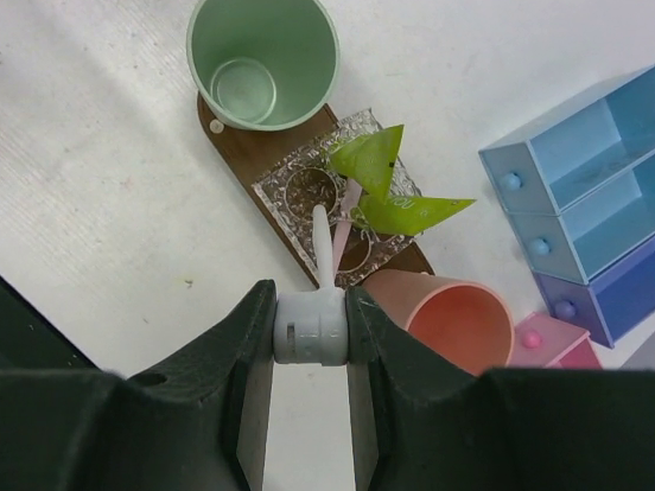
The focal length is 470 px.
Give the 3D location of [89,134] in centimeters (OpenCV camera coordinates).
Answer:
(-19.6, -9.1, 37.7)

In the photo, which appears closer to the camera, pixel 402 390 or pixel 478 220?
pixel 402 390

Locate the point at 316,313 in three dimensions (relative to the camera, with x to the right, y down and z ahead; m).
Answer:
(-0.003, 0.020, 0.135)

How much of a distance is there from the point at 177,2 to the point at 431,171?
27.6cm

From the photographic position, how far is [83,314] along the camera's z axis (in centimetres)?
39.5

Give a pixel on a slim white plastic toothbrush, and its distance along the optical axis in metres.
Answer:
[322,248], 0.201 metres

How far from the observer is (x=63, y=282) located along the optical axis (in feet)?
1.271

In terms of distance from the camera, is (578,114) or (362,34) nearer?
(362,34)

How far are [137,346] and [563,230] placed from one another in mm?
397

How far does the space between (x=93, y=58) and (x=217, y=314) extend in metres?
0.240

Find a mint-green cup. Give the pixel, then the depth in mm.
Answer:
[262,52], 358 mm

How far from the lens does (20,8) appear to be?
0.352 m

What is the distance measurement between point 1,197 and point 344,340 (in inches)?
14.24

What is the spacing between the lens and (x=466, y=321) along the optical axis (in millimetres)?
367

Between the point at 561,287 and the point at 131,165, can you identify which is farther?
the point at 561,287

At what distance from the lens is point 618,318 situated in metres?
0.486

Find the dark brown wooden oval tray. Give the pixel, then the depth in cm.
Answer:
(233, 147), 38.5 cm

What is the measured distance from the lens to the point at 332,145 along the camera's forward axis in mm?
325

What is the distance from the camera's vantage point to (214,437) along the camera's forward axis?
57 mm

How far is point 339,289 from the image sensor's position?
149 mm

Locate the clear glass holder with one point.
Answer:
[286, 183]
